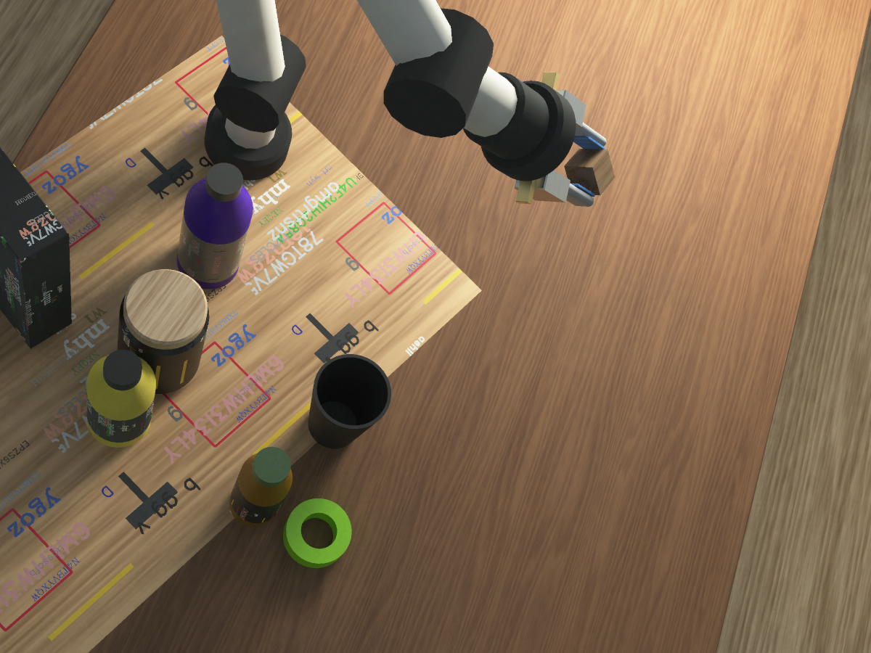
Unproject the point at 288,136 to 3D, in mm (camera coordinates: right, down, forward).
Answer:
(-143, -186, 1205)

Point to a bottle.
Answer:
(120, 398)

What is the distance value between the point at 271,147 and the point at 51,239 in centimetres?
30.3

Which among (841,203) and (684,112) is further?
(841,203)

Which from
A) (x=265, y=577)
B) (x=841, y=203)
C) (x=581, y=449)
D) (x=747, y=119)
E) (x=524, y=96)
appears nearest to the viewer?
(x=524, y=96)

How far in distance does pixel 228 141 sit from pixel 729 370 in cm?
55.5

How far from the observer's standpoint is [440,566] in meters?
1.115

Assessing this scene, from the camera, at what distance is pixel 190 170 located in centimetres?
120.3

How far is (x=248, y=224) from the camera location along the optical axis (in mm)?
1076

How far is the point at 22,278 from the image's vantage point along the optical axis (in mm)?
960

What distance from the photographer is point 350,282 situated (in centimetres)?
120.0

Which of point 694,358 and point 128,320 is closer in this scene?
point 128,320

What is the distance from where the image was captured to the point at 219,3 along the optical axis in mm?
1016

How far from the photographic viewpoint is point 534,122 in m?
0.955

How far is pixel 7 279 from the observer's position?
1.005 m

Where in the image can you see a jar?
(165, 326)

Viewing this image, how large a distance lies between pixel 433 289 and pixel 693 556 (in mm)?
360

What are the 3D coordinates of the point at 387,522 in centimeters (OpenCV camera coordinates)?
(-4.4, 17.7, 111.8)

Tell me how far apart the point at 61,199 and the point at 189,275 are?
143 mm
